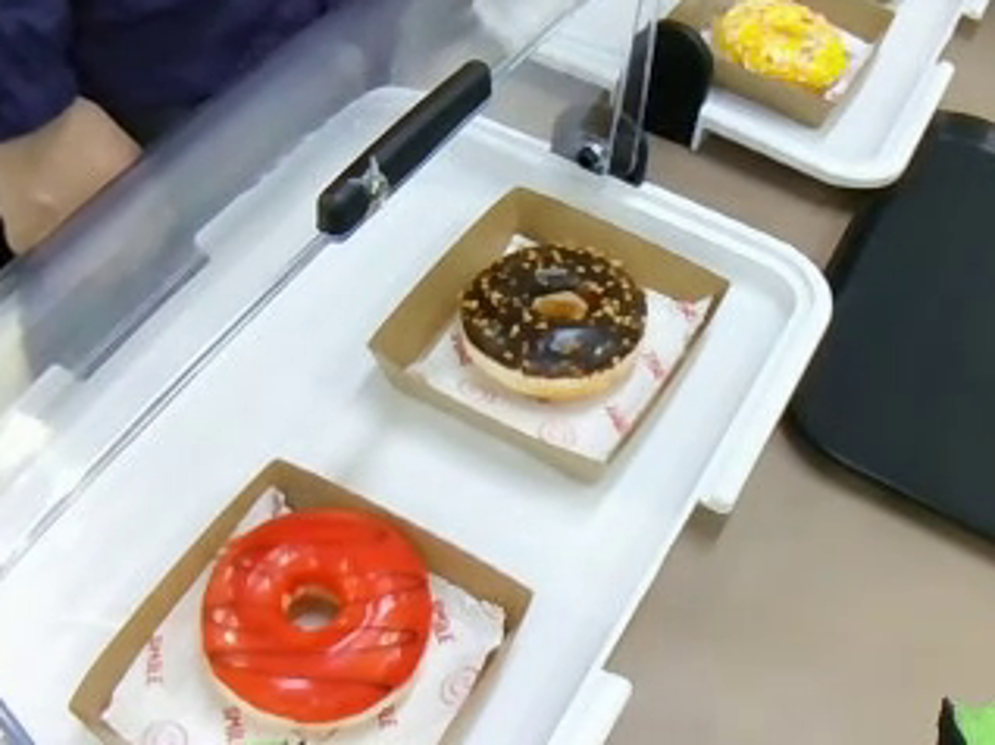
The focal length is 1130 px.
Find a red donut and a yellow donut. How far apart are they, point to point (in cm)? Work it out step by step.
Red donut: pixel (317, 599), depth ≈ 44.7 cm
Yellow donut: pixel (774, 35), depth ≈ 73.4 cm
Gap in the image plane ≈ 42.1 cm
Depth gap = 73.4 − 44.7 = 28.7 cm
Straight-line distance = √(gap in the image plane² + depth gap²) = √(42.1² + 28.7²) = 51.0 cm
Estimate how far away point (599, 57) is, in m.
0.549
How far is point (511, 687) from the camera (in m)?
0.464
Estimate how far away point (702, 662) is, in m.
0.488
